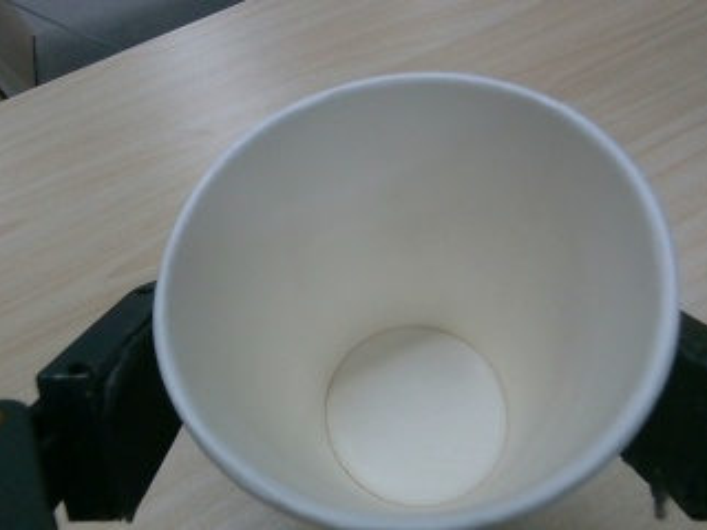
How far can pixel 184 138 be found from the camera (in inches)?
9.14

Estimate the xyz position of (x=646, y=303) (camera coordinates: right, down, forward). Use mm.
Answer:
(37, 5, 62)

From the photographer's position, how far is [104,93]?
10.41 inches

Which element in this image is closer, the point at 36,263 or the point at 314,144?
the point at 314,144

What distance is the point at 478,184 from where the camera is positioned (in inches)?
3.53

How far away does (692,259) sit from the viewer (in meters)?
0.16

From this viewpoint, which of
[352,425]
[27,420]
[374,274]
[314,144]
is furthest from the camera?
[352,425]

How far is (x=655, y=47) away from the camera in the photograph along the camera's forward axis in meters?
0.21

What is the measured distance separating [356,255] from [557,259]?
43 millimetres

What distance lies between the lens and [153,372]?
0.252ft

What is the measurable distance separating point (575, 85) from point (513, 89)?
0.16 m

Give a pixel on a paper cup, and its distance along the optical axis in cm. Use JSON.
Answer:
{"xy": [414, 299], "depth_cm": 13.8}

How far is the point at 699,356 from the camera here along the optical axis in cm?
6.7

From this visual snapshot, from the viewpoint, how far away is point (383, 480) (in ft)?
0.45

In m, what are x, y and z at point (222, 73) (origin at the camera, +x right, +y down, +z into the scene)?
(-0.071, -0.104, 0.256)

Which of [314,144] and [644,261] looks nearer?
[644,261]

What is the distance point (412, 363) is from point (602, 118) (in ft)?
0.43
